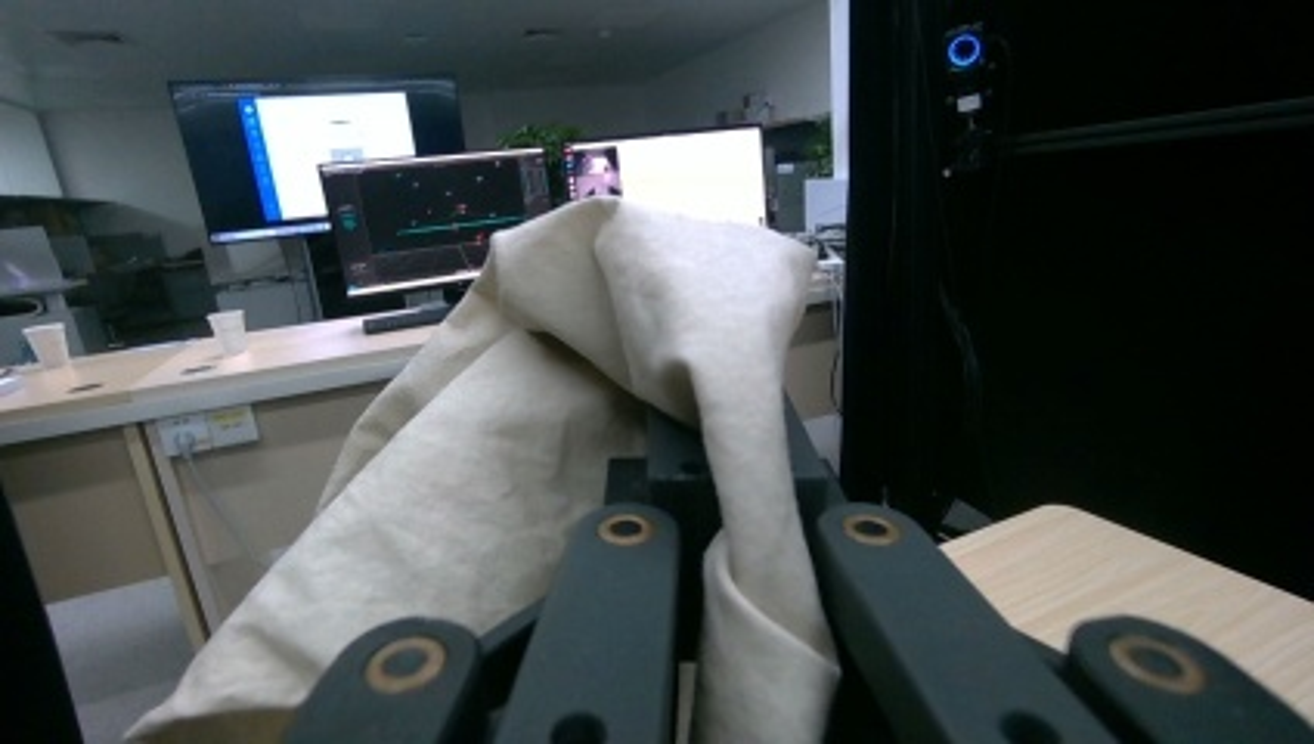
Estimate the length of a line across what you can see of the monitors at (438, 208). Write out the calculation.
Physical size ≈ 35.3 cm
Endpoints: (433, 156), (445, 282)
Apparent size = √((445 − 433)² + (282 − 156)²) = 127 px
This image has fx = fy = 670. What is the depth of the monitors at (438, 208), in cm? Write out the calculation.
Depth = focal length × physical size / apparent size = 670 × 35.3 / 127 = 186.2 cm
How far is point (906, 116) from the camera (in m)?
1.392
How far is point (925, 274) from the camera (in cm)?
147.3
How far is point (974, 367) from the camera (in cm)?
146.5
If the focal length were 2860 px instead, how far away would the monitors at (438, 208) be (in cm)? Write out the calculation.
Depth = focal length × physical size / apparent size = 2860 × 35.3 / 127 = 794.9 cm
